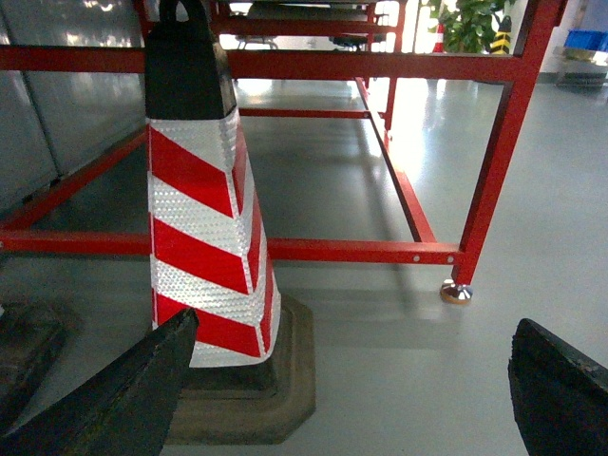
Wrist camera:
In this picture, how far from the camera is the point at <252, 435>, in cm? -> Approx. 65 cm
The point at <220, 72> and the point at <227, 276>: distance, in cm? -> Approx. 30 cm
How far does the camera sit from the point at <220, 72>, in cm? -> Approx. 50 cm
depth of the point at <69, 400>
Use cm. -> Approx. 7 cm
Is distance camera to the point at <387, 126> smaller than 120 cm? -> No
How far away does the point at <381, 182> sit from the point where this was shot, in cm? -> Approx. 164 cm
